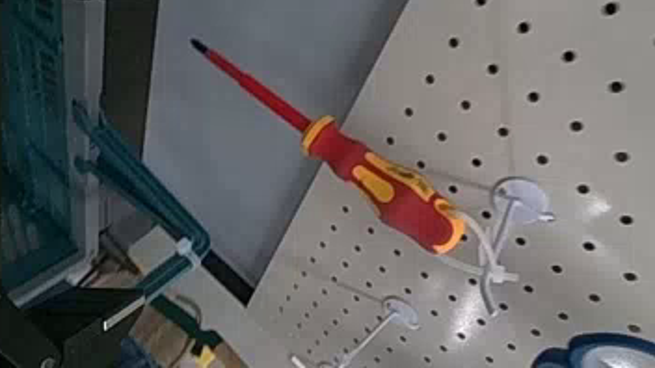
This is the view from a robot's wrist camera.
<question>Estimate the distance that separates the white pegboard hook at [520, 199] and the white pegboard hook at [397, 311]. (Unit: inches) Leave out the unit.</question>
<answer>6.7</answer>
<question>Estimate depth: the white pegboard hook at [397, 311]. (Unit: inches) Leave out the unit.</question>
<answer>14.6</answer>
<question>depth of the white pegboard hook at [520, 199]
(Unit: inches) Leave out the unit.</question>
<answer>10.5</answer>
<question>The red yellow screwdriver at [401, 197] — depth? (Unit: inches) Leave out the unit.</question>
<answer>8.1</answer>
